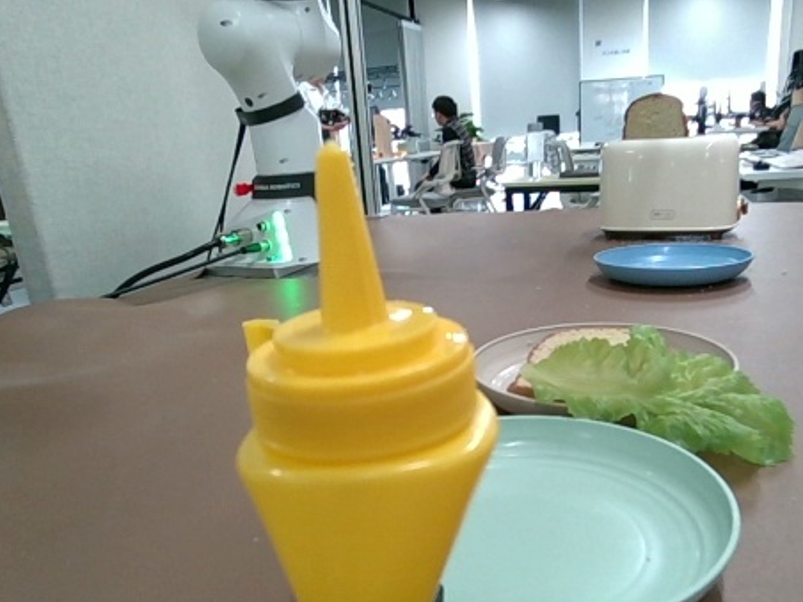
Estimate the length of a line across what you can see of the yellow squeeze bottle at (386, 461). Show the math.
Actual span: about 4.3 cm
Edge pixels: (259, 506), (495, 424)
Span in the image = sqrt((495 - 259)^2 + (506 - 424)^2) = 250 px
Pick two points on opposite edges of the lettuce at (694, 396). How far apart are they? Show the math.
Actual span: about 15.2 cm
Edge pixels: (552, 353), (792, 426)
Span in the image = sqrt((792 - 552)^2 + (426 - 353)^2) = 251 px
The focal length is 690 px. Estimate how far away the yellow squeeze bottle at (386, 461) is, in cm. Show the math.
Depth = focal length * actual span / span in the image = 690 * 4.3 / 250 = 11.9 cm
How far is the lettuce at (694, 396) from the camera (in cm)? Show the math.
Depth = focal length * actual span / span in the image = 690 * 15.2 / 251 = 41.8 cm
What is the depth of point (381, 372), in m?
0.112
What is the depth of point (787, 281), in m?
0.838
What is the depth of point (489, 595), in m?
0.300
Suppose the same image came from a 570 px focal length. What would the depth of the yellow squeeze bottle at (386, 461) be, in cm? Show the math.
Depth = focal length * actual span / span in the image = 570 * 4.3 / 250 = 9.8 cm
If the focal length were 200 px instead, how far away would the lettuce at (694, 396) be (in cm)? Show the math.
Depth = focal length * actual span / span in the image = 200 * 15.2 / 251 = 12.1 cm
